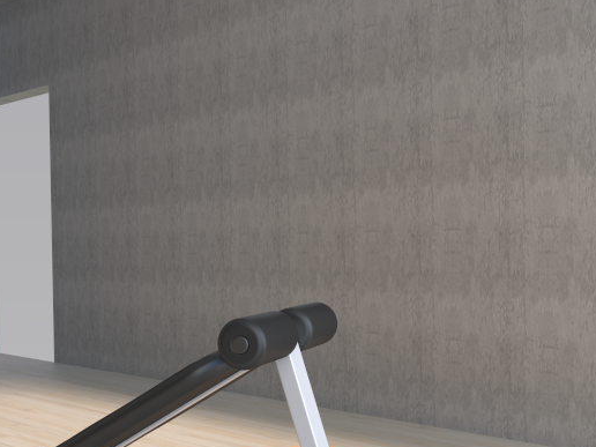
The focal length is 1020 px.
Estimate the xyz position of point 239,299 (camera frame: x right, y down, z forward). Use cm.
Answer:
(-33, 44, 583)

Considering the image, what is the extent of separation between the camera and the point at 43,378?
6.57 meters

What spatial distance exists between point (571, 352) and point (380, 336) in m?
1.06

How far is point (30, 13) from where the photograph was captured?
7.72 m

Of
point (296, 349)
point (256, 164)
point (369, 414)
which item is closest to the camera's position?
point (296, 349)

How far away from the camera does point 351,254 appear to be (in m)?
5.16

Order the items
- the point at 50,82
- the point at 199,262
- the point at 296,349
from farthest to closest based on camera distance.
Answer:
the point at 50,82
the point at 199,262
the point at 296,349

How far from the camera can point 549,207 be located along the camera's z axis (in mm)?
4311

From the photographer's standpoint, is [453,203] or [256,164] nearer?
[453,203]

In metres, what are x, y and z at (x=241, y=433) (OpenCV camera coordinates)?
(-0.25, 0.95, 4.60)

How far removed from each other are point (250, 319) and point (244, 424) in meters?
3.35

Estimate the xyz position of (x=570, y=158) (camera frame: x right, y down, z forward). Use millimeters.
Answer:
(1097, -259, 4240)

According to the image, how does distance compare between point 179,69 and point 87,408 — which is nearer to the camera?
point 87,408

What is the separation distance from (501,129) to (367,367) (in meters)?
1.37

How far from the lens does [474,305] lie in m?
4.59

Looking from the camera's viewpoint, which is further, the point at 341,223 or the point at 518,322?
the point at 341,223

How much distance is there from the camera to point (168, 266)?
251 inches

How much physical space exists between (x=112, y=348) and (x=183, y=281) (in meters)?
0.96

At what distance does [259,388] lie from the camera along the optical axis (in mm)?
5702

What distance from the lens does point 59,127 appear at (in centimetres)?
740

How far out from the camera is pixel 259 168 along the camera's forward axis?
5703 mm

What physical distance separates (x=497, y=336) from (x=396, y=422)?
713mm

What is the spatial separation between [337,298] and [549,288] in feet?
4.12
